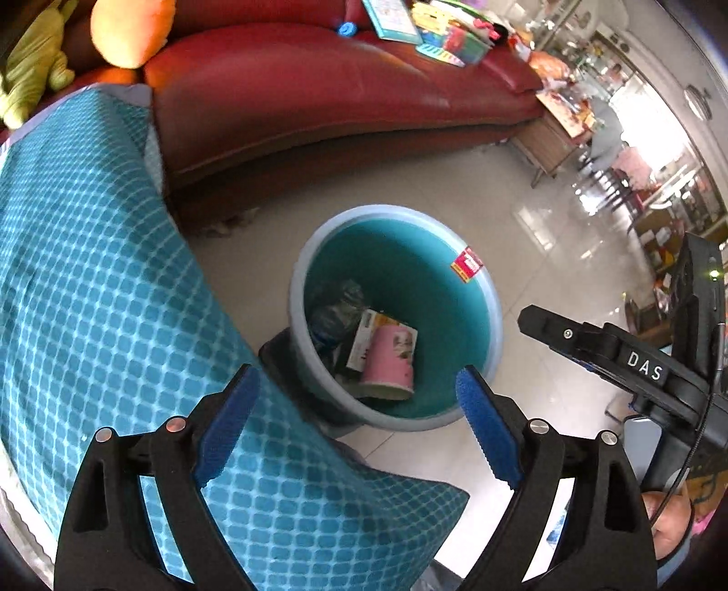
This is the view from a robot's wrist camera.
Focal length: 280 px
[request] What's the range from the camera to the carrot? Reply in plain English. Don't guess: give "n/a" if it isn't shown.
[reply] n/a
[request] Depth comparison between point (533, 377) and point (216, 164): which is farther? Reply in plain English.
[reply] Point (533, 377), it's more distant.
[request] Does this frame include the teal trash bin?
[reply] yep
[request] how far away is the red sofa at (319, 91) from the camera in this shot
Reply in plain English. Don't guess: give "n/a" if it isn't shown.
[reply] Estimated at 0.411m.
